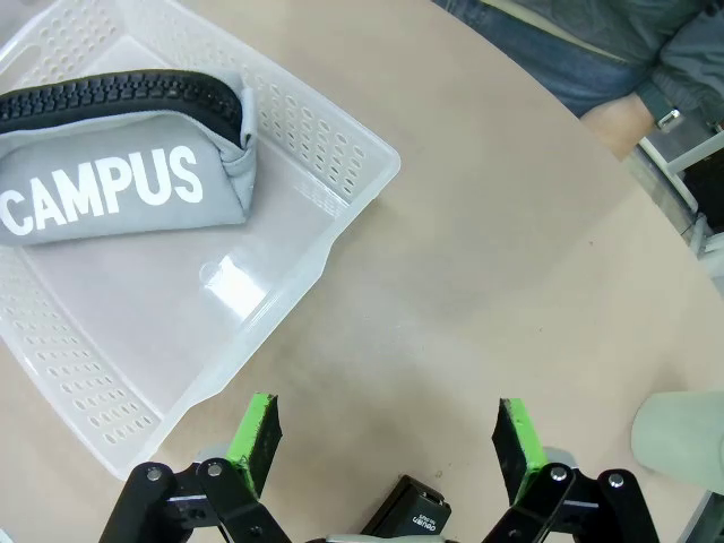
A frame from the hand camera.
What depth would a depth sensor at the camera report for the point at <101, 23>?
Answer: 9.3 inches
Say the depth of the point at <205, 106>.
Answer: 6.7 inches
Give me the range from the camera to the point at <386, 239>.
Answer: 10.6 inches
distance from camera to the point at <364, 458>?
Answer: 9.6 inches
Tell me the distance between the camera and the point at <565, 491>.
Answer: 3.3 inches
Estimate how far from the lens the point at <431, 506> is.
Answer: 8.3 inches
